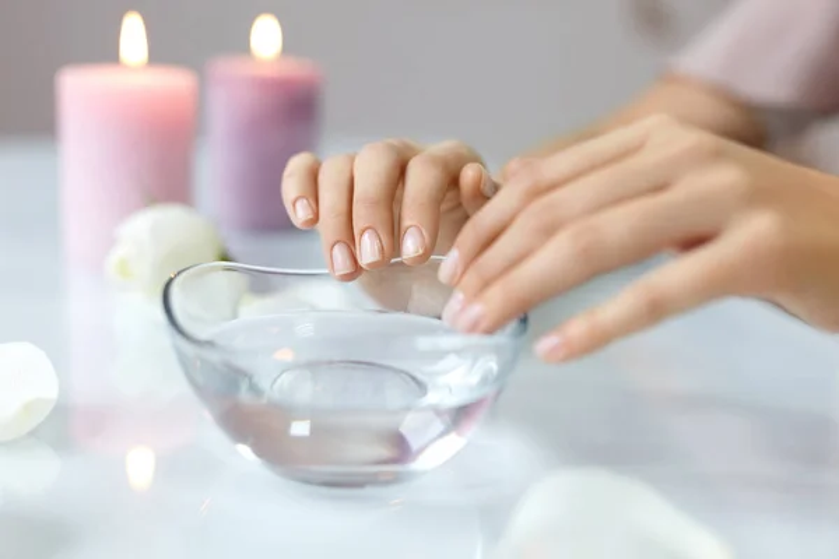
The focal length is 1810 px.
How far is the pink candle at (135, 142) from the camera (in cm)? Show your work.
Edge pixels: (135, 11), (73, 267)
True size: about 10.1 cm
Size in the image = sqrt((135 - 73)^2 + (267 - 11)^2) = 263 px
Distance = focal length * true size / size in the image = 1810 * 10.1 / 263 = 69.5 cm
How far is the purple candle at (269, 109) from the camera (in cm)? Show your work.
Edge pixels: (262, 13), (262, 230)
True size: about 9.1 cm
Size in the image = 230 - 13 = 217 px
Distance = focal length * true size / size in the image = 1810 * 9.1 / 217 = 75.9 cm
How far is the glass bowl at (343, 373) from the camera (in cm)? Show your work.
Edge pixels: (160, 294), (519, 353)
True size: about 10.3 cm
Size in the image = sqrt((519 - 160)^2 + (353 - 294)^2) = 364 px
Distance = focal length * true size / size in the image = 1810 * 10.3 / 364 = 51.2 cm
